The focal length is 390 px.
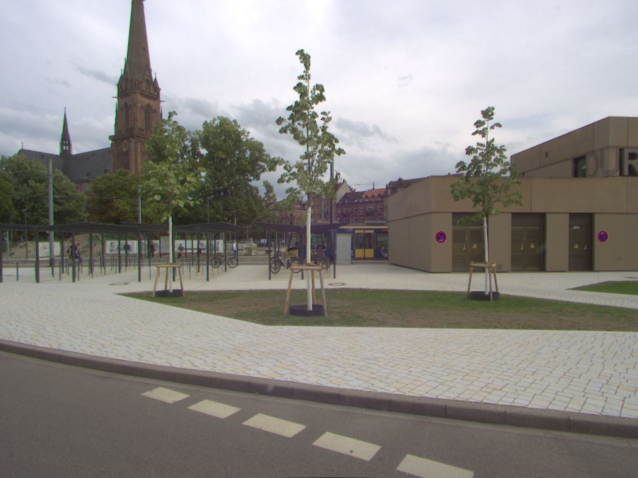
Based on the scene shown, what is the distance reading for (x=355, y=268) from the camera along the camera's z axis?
23777 mm

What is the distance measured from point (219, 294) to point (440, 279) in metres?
9.22

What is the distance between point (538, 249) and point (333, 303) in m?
13.1

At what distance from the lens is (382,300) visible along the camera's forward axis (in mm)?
12677

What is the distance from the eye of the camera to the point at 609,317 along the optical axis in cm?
853

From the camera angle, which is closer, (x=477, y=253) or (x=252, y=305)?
(x=252, y=305)

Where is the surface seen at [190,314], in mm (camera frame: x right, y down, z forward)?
(-2867, 1615, 8795)

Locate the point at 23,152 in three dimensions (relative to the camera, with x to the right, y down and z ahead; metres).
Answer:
(-51.59, -14.52, 69.96)

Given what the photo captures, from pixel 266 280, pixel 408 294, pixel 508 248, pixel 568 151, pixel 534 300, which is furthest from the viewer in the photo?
pixel 568 151

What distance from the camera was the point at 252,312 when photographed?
921 cm

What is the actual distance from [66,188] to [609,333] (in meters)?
81.1

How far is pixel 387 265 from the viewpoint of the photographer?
1048 inches

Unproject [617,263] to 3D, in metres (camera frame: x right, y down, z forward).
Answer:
(15.01, 1.17, 19.29)

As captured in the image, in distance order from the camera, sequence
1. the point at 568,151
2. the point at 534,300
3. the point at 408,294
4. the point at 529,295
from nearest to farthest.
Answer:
the point at 534,300 → the point at 529,295 → the point at 408,294 → the point at 568,151

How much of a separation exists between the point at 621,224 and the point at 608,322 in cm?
1476

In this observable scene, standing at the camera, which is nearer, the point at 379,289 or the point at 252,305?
the point at 252,305

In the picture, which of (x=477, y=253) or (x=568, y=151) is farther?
(x=568, y=151)

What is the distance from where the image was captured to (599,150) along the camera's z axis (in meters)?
19.9

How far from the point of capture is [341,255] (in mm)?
27075

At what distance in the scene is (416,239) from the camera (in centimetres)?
2123

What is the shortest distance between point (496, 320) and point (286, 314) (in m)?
4.60

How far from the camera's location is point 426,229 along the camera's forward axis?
1962 centimetres

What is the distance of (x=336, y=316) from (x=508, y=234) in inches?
528
